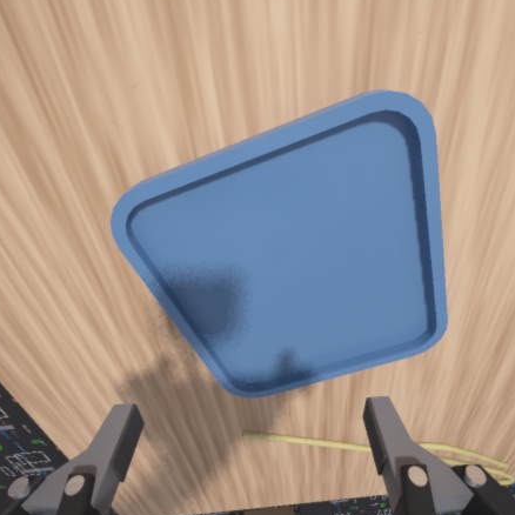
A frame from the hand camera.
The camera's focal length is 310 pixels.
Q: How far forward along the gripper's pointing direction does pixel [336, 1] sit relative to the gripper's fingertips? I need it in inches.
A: 3.8 inches
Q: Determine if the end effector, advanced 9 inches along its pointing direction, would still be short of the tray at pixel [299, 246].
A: no
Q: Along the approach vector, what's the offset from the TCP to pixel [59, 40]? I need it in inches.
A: 3.6 inches
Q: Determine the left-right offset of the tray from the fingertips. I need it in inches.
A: 0.9 inches to the right
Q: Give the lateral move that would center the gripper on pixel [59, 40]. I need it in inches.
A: 3.1 inches to the left
